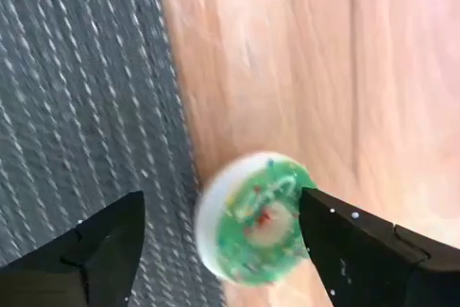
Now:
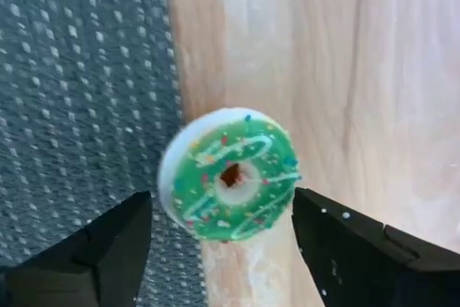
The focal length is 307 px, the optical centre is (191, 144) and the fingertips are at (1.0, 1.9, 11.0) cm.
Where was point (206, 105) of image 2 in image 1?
[215, 144]
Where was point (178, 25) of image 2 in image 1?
[184, 73]
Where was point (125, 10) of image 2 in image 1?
[133, 66]
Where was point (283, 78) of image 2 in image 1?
[287, 110]
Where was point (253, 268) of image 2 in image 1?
[275, 296]
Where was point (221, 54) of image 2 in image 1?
[226, 95]
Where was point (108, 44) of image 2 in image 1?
[120, 98]
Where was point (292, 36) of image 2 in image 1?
[291, 72]
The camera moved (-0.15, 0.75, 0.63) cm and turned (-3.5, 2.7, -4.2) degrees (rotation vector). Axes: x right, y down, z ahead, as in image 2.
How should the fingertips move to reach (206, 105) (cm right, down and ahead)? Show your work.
In image 1: (215, 144)
Lens distortion: small
Without the rotation = (215, 144) rotated by (3.5, -2.7, 4.2) degrees = (201, 126)
Disparity in y = 126 - 105 = 21 px
Pixels from centre = 126 - 144 = -18 px
Depth = (focal length × move down - pixels from centre × move ahead) / disparity = (307 × 0.75 - (-18) × 0.63) / 21 = (230.25 - (-11.34)) / 21 = 241.59 / 21 = 11.5 cm
Right of the camera = (x - centre x) × depth / focal length = (206 - 191) × 11.5 / 307 = 0.6 cm
Down from the camera = (y - centre y) × depth / focal length = (105 - 144) × 11.5 / 307 = -1.5 cm
Offset = (right, down, depth) - fingertips = (0.6, -1.5, 11.5) - (1.0, 1.9, 11.0) = (-0.4, -3.4, 0.5) cm
Would closing now pinch that exact spot? no
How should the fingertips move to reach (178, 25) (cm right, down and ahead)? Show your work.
In image 1: (184, 73)
Lens distortion: small
Without the rotation = (184, 73) rotated by (3.5, -2.7, 4.2) degrees = (175, 52)
Disparity in y = 52 - 25 = 27 px
Pixels from centre = 52 - 144 = -92 px
Depth = (focal length × move down - pixels from centre × move ahead) / disparity = (307 × 0.75 - (-92) × 0.63) / 27 = (230.25 - (-57.96)) / 27 = 288.21 / 27 = 10.7 cm
Right of the camera = (x - centre x) × depth / focal length = (178 - 191) × 10.7 / 307 = -0.5 cm
Down from the camera = (y - centre y) × depth / focal length = (25 - 144) × 10.7 / 307 = -4.1 cm
Offset = (right, down, depth) - fingertips = (-0.5, -4.1, 10.7) - (1.0, 1.9, 11.0) = (-1.5, -6.0, -0.3) cm
Would closing now pinch that exact spot? no
